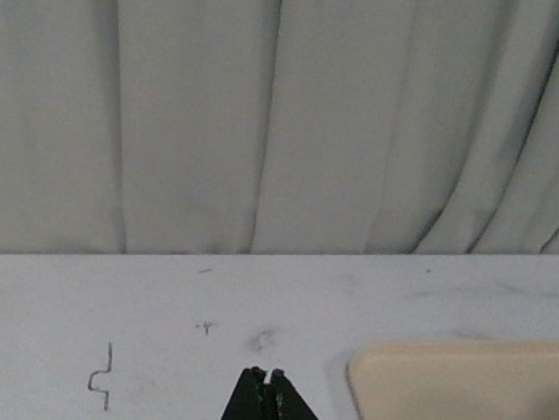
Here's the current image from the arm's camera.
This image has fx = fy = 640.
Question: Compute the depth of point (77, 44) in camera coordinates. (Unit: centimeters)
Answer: It's 47.5 centimeters away.

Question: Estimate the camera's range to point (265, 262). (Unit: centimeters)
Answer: It's about 61.7 centimeters away.

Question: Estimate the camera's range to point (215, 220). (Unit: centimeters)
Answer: The camera is 59.0 centimeters from point (215, 220).

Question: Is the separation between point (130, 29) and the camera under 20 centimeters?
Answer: No

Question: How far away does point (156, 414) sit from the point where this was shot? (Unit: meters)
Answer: It's 0.427 meters away.

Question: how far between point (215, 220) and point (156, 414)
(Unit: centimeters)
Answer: About 21.0 centimeters.

